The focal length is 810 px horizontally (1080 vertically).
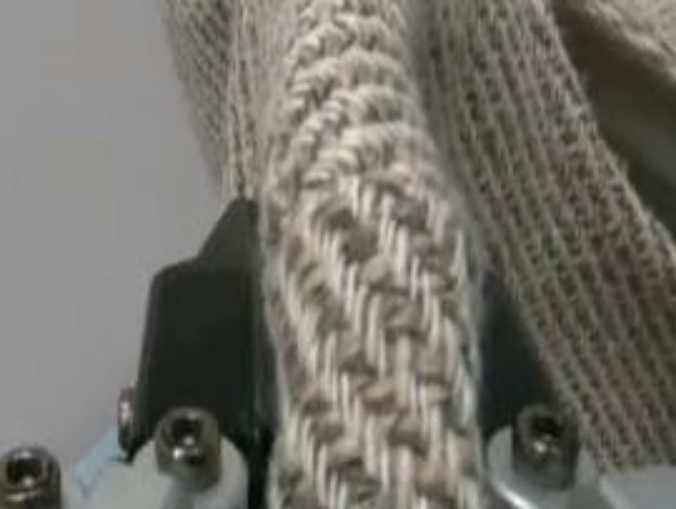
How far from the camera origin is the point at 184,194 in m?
0.87

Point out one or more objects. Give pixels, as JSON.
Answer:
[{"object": "woven cloth", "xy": [376, 414]}]

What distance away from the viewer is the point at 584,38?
17.9cm

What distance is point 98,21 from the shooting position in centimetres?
79.4

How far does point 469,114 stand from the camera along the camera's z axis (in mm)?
164

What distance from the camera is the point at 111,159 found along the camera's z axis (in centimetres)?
78.9

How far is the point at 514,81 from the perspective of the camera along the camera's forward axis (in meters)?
0.17

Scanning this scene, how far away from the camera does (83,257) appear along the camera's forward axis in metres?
0.75

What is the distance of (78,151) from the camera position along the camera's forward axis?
0.75 m
